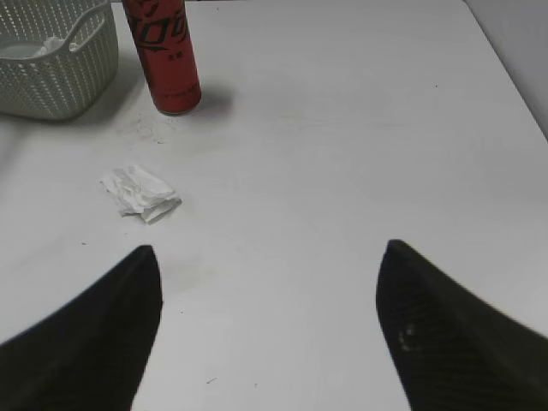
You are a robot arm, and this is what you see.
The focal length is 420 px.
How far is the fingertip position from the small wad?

28.6cm.

